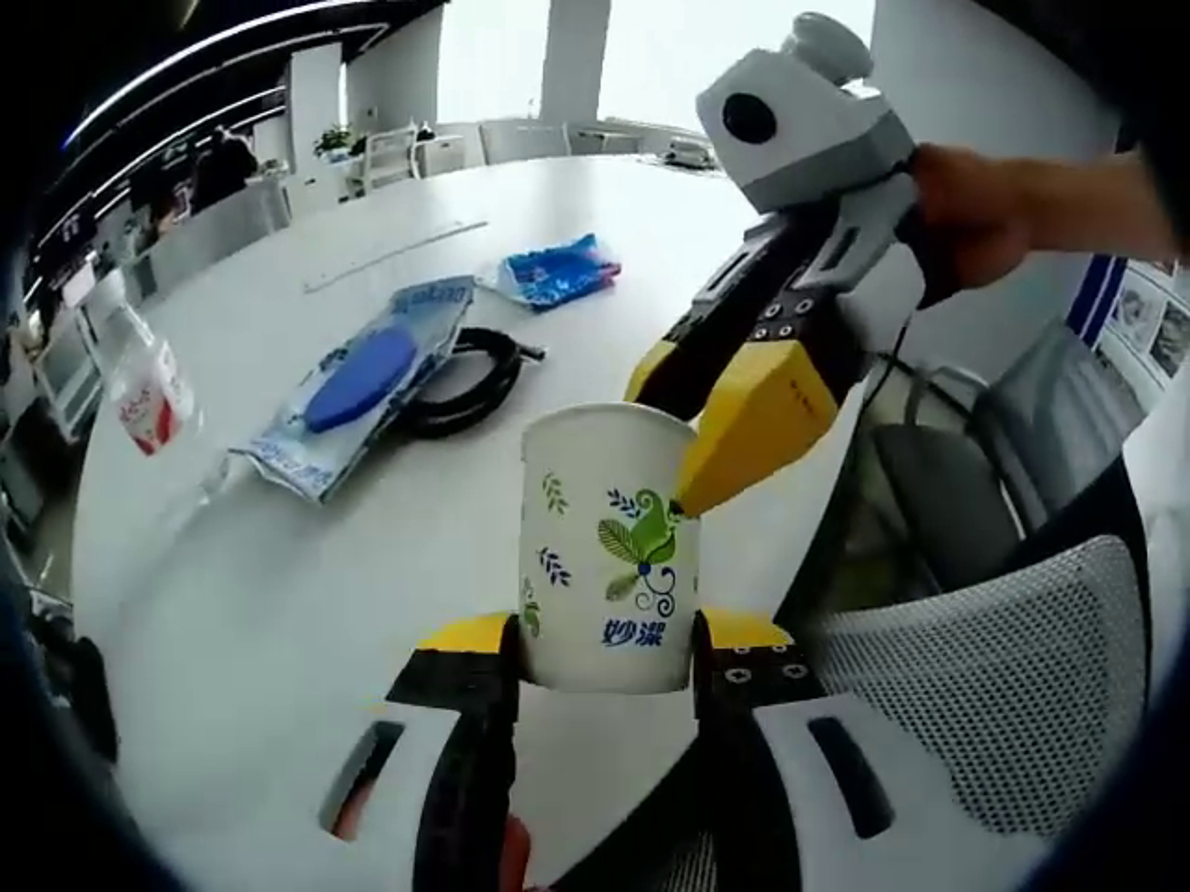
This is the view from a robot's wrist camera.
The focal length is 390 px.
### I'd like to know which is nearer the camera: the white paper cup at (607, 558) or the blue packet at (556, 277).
Between the white paper cup at (607, 558) and the blue packet at (556, 277), the one more in the foreground is the white paper cup.

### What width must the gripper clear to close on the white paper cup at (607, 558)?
From the image, the width of the white paper cup at (607, 558) is estimated at 5.0 cm.

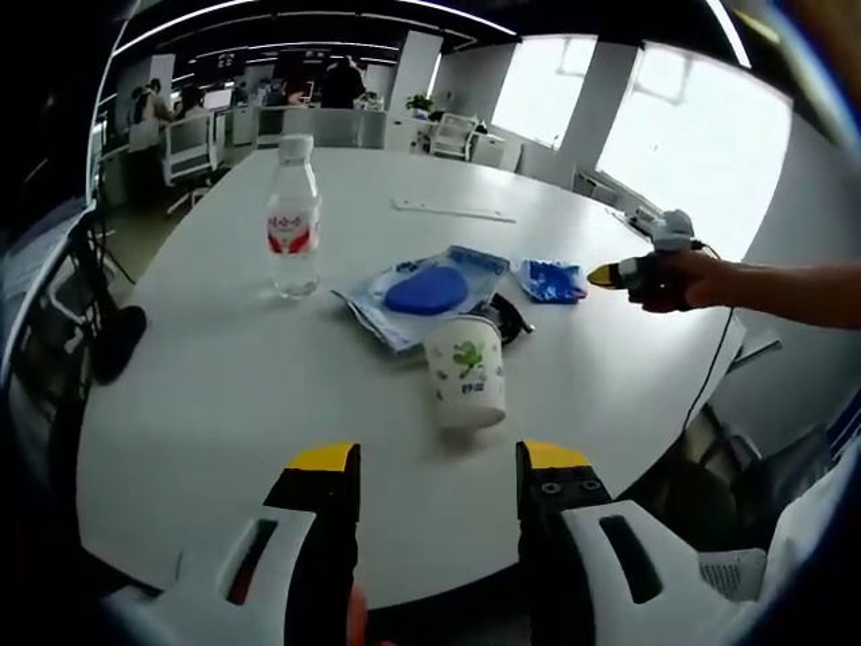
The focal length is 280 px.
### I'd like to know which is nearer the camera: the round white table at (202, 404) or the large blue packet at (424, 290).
Between the round white table at (202, 404) and the large blue packet at (424, 290), the one more in the foreground is the round white table.

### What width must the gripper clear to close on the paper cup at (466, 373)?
From the image, the width of the paper cup at (466, 373) is estimated at 5.7 cm.

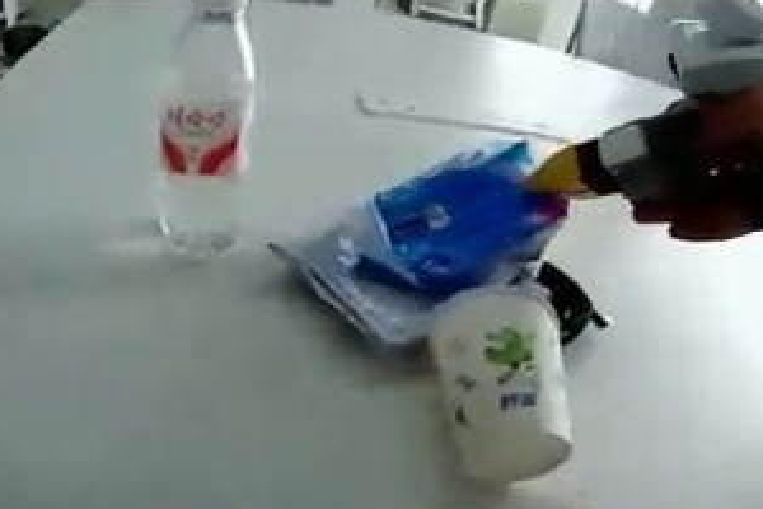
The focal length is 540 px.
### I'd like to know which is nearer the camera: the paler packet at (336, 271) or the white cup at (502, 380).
Between the paler packet at (336, 271) and the white cup at (502, 380), the one more in the foreground is the white cup.

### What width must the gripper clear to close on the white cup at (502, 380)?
From the image, the width of the white cup at (502, 380) is estimated at 5.7 cm.

